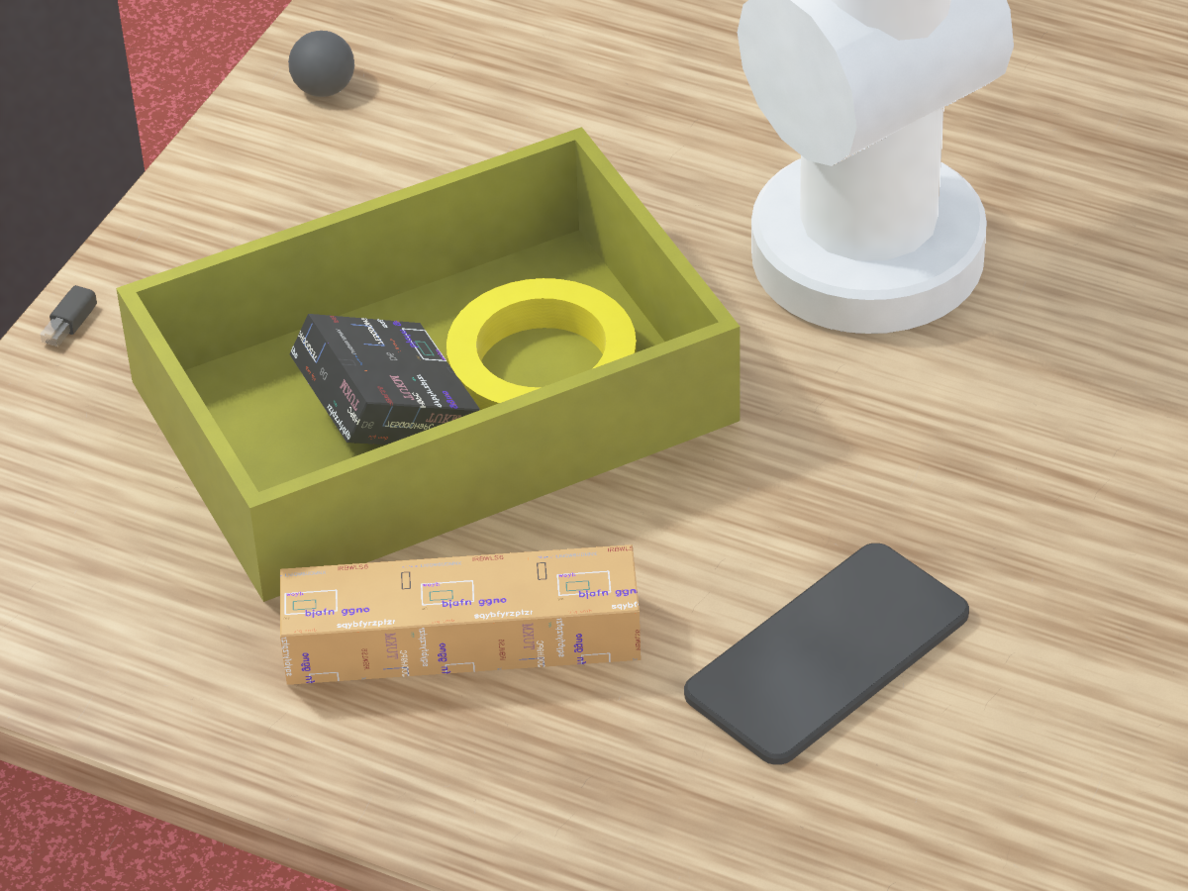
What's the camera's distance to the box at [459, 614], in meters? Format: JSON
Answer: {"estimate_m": 1.86}
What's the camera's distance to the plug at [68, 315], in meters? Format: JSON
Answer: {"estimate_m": 2.08}
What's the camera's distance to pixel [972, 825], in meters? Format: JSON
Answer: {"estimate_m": 1.80}
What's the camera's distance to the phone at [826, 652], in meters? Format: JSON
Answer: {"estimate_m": 1.88}
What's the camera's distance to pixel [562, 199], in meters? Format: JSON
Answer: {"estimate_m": 2.11}
